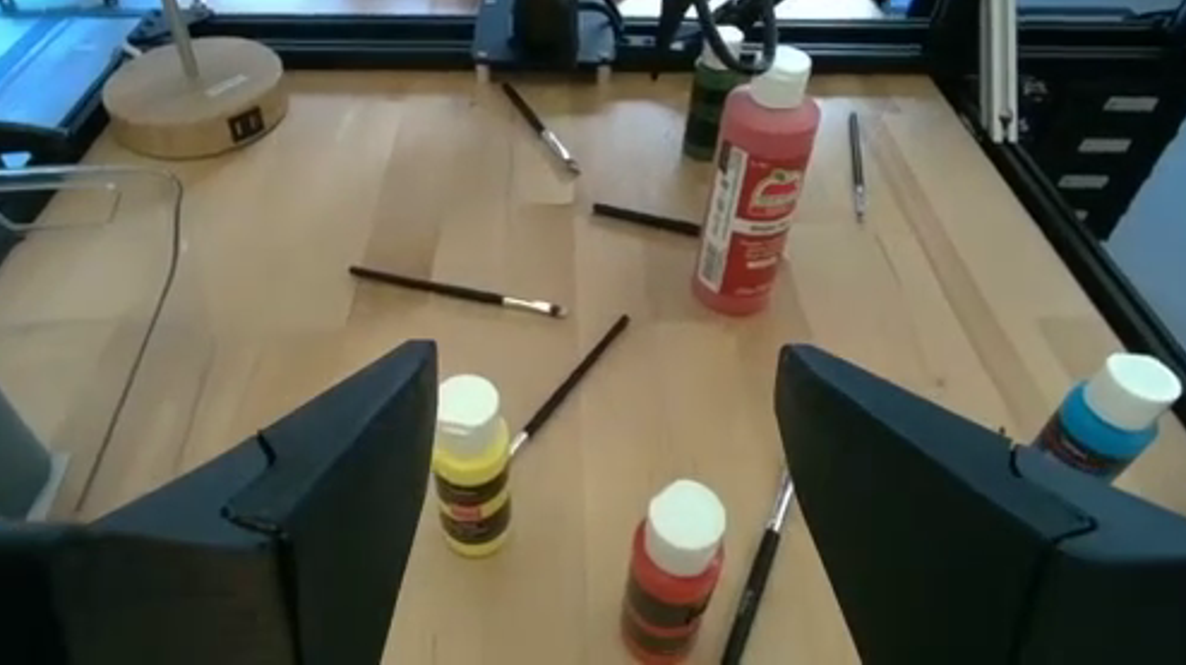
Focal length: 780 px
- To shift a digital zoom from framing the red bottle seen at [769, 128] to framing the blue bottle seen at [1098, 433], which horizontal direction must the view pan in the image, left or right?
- right
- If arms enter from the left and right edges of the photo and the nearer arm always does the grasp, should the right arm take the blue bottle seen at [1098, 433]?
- yes
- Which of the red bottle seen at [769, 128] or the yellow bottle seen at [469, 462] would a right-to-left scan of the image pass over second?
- the yellow bottle
